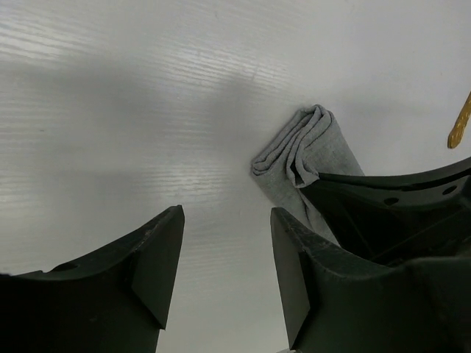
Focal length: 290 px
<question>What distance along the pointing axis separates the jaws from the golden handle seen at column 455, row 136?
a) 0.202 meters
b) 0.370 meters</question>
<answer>a</answer>
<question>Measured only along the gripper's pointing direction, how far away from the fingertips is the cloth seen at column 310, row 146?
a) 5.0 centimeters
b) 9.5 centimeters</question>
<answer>b</answer>
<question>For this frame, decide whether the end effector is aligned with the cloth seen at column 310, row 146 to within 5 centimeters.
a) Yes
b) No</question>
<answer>b</answer>
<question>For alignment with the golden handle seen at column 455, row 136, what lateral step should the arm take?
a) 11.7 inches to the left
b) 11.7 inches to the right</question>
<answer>b</answer>
